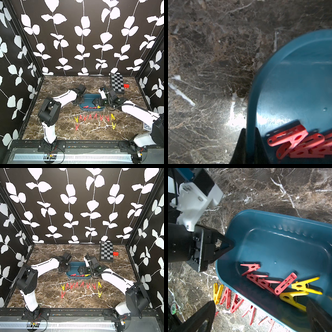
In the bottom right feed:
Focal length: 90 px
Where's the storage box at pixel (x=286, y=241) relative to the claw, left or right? Right for the storage box at pixel (x=286, y=241).
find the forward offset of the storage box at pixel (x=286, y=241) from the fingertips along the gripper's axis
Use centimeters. 15.2 centimeters ahead.
